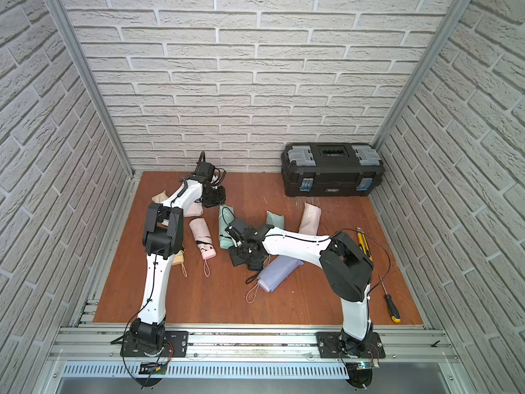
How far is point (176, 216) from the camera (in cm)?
61.9
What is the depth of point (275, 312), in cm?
82.5
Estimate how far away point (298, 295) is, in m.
0.86
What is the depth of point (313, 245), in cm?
55.3
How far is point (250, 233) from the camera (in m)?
0.73
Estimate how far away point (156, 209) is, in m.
0.63
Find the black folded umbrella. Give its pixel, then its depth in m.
(250, 280), 0.884 m
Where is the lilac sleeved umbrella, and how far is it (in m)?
(279, 268), 0.889 m
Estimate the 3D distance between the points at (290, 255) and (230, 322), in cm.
37.1
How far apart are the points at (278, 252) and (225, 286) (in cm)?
34.2
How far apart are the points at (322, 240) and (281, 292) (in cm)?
40.3
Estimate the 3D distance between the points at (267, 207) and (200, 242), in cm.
34.6
